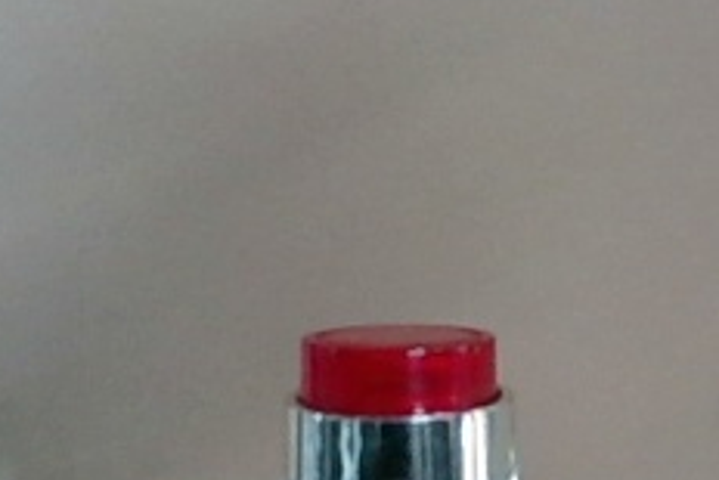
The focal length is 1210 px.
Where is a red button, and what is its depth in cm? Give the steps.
Location: (367, 366)
Endpoints: (302, 371), (494, 371)
Span in the image = 494 - 302 = 192 px
True span ≈ 2.3 cm
Distance = focal length · true span / span in the image = 1210 · 2.3 / 192 = 14.5 cm
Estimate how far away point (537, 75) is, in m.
0.429
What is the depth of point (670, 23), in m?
0.426
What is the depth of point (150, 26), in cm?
41.8
